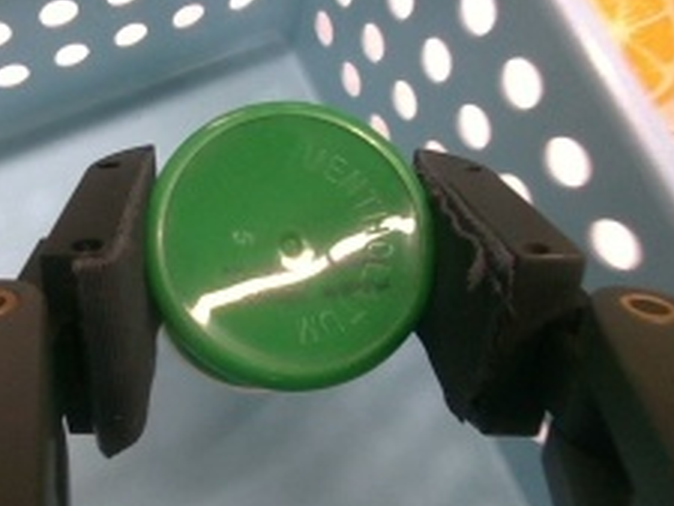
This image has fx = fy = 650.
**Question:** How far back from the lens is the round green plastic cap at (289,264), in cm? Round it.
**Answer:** 10 cm

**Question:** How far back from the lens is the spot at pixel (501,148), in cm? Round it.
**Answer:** 12 cm

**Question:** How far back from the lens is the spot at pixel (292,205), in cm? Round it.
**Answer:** 10 cm

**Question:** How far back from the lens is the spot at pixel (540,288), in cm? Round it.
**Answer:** 8 cm

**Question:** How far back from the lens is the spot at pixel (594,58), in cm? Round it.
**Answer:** 10 cm

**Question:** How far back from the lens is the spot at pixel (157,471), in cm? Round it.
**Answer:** 14 cm

